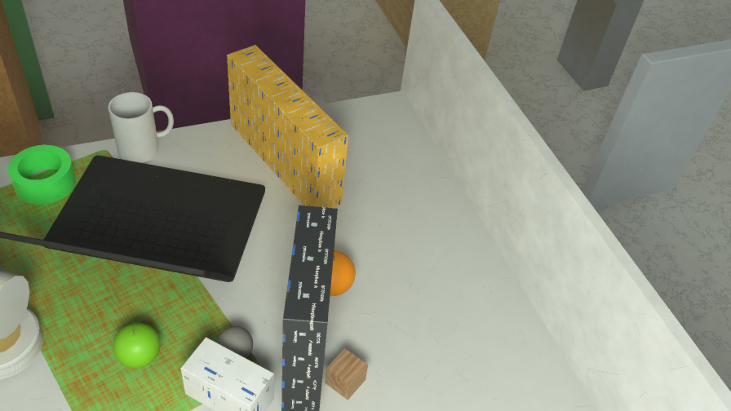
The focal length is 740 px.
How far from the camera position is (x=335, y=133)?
1299 millimetres

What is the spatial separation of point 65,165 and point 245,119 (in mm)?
348

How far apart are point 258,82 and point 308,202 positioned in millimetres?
241

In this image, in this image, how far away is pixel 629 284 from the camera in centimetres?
103.6

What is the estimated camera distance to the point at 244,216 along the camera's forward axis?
137.1cm

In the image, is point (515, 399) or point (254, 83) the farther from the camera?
point (254, 83)

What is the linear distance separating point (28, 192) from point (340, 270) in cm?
58.9

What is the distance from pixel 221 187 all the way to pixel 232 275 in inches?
8.25

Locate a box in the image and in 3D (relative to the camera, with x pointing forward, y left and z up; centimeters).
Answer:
(227,379), at (107.1, 20.0, -25.1)

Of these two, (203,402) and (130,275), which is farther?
(130,275)

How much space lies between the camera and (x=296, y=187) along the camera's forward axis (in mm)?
1412

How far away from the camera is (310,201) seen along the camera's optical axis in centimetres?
138.7

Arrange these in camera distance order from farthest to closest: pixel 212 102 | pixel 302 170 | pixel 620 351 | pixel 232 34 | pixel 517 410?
pixel 212 102, pixel 232 34, pixel 302 170, pixel 517 410, pixel 620 351

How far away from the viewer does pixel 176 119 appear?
8.688ft

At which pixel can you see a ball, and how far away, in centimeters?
(237, 340), 114.4 centimeters

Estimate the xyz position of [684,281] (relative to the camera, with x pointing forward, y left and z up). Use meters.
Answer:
(2.416, -1.041, -0.249)

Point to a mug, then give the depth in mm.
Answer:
(136, 130), 1397 mm

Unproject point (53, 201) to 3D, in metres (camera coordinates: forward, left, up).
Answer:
(1.365, 0.575, 0.008)

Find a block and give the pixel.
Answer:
[346, 373]

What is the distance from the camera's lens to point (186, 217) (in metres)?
1.356

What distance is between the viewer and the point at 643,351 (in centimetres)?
103.7
